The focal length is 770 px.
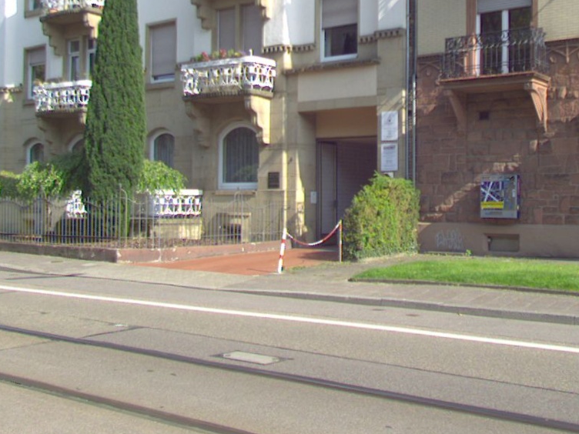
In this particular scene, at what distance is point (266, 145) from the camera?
2257cm

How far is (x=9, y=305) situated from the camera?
11585mm

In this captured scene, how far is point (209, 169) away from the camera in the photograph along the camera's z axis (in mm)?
24196

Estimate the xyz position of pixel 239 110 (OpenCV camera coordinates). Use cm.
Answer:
(-148, -316, 2339)

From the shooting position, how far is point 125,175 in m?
19.3

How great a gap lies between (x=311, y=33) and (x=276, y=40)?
42.6 inches

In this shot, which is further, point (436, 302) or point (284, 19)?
point (284, 19)

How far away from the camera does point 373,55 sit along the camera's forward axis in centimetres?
2071

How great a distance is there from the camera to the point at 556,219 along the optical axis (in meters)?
17.6

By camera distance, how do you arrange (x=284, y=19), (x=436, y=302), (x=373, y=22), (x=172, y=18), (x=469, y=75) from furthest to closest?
1. (x=172, y=18)
2. (x=284, y=19)
3. (x=373, y=22)
4. (x=469, y=75)
5. (x=436, y=302)

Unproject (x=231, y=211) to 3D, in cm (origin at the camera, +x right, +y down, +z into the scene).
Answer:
(-175, -18, 2367)

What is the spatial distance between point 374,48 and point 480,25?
9.82 ft

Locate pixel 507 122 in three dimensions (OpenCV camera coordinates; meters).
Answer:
(5.32, -2.24, 18.38)

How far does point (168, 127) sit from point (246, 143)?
10.8 feet

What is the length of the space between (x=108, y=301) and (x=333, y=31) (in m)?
14.3

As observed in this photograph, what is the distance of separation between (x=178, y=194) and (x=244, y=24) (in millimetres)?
5558

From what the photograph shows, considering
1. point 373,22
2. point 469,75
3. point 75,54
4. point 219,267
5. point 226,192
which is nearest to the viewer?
point 219,267

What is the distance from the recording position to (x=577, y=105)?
17.3 metres

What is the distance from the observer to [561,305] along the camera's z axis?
1120 centimetres

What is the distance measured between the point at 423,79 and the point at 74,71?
15506 mm

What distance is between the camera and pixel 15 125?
104 ft

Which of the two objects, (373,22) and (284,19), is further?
(284,19)
